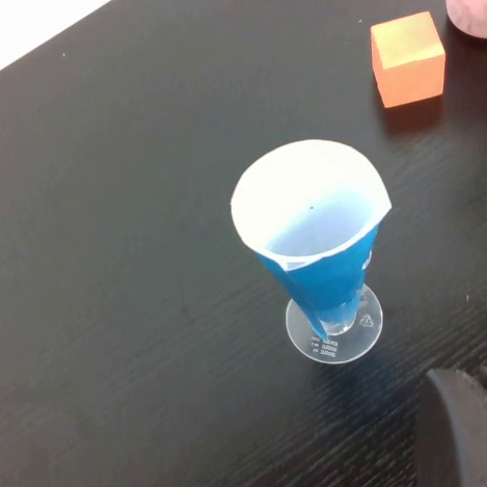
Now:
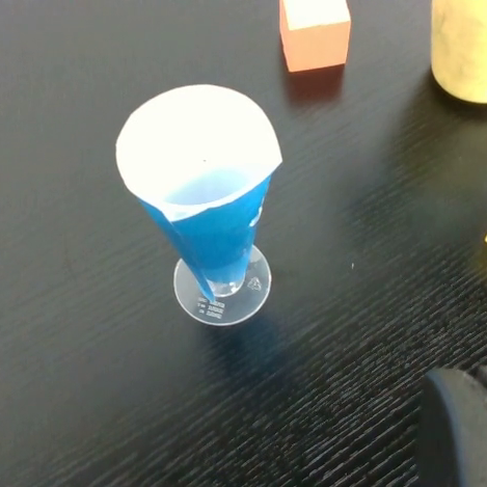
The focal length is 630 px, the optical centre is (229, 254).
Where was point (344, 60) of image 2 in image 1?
[441, 91]
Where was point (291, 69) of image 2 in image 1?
[387, 105]
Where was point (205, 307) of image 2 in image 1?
[318, 346]
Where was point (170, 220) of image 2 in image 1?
[286, 270]
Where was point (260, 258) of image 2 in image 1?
[370, 295]
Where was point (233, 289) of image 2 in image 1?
[345, 327]
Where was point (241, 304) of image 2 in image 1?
[354, 342]
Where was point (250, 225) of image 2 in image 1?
[362, 268]
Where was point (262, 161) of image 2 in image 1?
[369, 205]
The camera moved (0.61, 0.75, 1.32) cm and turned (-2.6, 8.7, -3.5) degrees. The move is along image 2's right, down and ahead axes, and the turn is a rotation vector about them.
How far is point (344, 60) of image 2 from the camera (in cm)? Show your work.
Match in image 1: (441, 91)
Lens distortion: small
With the camera's turn undone = (441, 91) rotated by (2.6, -8.7, 3.5) degrees = (351, 77)
Disparity in y = 77 - 60 = 17 px
Pixels from centre = 77 - 254 = -177 px
Depth = (focal length * move down - pixels from centre * move ahead) / disparity = (630 * 0.75 - (-177) * 1.32) / 17 = (472.5 - (-233.64)) / 17 = 706.14 / 17 = 41.5 cm
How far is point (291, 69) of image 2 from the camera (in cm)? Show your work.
Match in image 1: (387, 105)
Lens distortion: small
With the camera's turn undone = (387, 105) rotated by (2.6, -8.7, 3.5) degrees = (299, 86)
Disparity in y = 86 - 69 = 17 px
Pixels from centre = 86 - 254 = -168 px
Depth = (focal length * move down - pixels from centre * move ahead) / disparity = (630 * 0.75 - (-168) * 1.32) / 17 = (472.5 - (-221.76)) / 17 = 694.26 / 17 = 40.8 cm
